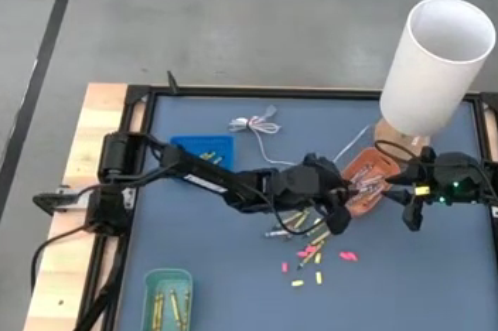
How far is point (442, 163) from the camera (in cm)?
81.4
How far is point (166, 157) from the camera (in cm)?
72.8
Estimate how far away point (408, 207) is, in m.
0.878
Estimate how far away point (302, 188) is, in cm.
81.4
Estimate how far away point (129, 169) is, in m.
0.715
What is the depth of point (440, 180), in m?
0.883
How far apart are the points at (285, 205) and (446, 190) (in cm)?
31.4
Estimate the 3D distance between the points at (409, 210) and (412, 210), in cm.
0.6
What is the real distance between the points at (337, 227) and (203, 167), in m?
0.294
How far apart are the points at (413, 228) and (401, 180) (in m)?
0.125
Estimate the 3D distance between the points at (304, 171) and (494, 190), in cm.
34.7
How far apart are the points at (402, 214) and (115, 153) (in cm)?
52.7
